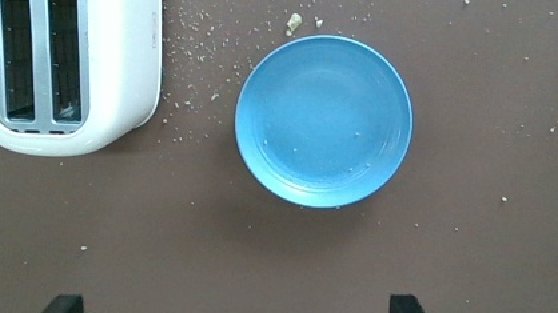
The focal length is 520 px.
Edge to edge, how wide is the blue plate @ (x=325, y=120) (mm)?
roughly 197 millimetres
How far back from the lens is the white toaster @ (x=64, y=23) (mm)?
roughly 447 millimetres
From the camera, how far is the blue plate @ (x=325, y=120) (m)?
roughly 0.59 metres
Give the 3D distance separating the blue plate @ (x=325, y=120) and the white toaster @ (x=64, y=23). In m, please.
roughly 0.29 metres
